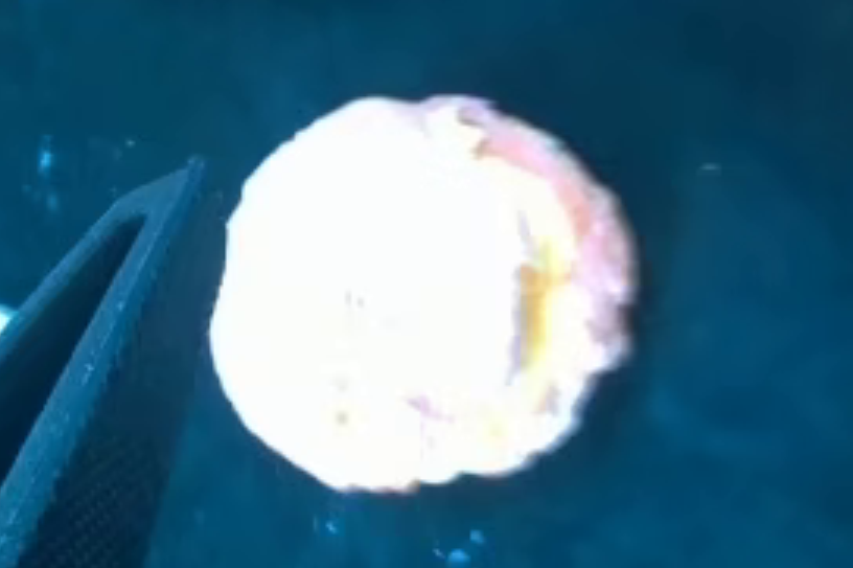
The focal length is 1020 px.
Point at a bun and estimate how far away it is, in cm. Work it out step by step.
Position in the image: (421, 296)
Opposite edges: (423, 101), (423, 484)
Size in pixels = 484 − 101 = 383 px
True size ≈ 6.8 cm
Depth = focal length × true size ÷ size in pixels = 1020 × 6.8 ÷ 383 = 18.1 cm
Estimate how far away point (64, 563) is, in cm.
8.2
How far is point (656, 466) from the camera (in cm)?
21.9
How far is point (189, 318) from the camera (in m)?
0.113
